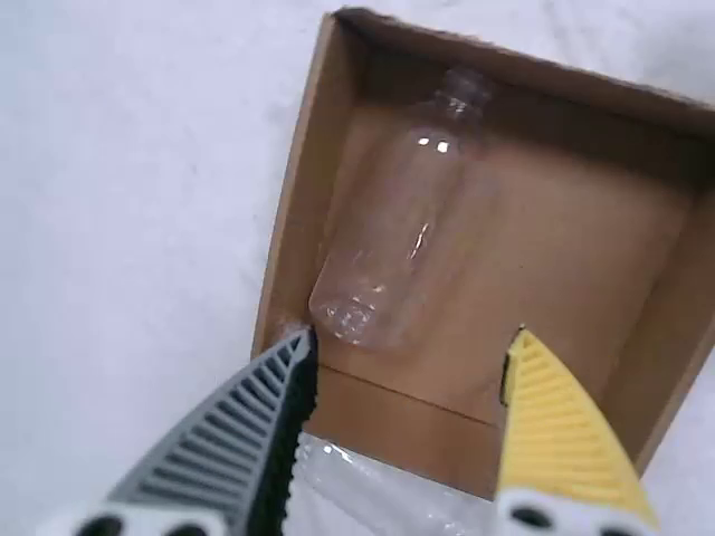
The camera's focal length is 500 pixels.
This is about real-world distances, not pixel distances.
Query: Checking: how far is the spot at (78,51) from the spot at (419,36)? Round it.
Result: ~18 centimeters
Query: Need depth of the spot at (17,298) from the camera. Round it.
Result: Its depth is about 30 centimeters.
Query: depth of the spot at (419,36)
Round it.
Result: That's 18 centimeters.
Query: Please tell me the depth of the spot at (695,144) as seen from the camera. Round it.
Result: Its depth is about 20 centimeters.
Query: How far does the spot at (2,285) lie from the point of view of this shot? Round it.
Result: Around 30 centimeters.
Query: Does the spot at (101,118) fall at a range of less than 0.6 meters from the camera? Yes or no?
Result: Yes
